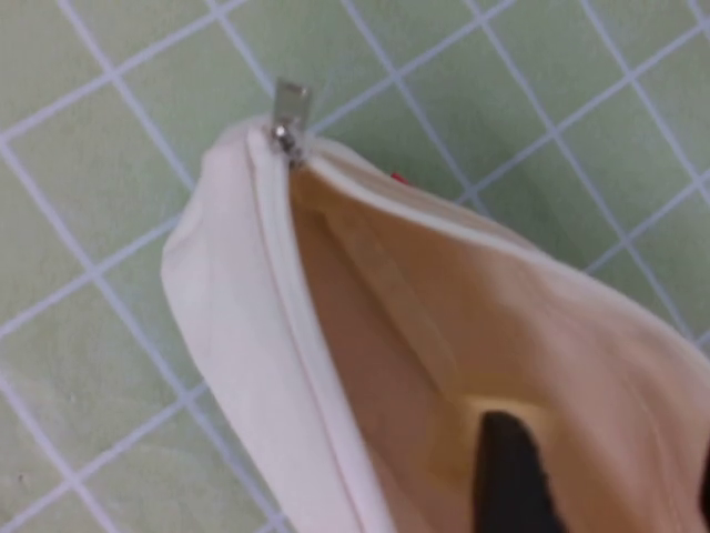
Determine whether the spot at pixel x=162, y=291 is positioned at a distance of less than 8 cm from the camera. No.
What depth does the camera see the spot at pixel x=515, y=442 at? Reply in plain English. 10.0 cm, roughly.
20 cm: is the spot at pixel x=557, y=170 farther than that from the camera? Yes.
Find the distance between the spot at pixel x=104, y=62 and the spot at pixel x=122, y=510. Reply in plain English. Close to 13.9 cm.
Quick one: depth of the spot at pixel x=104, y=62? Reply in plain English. Around 21.4 cm.
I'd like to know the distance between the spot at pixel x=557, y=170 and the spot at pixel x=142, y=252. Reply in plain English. Roughly 14.9 cm in a straight line.
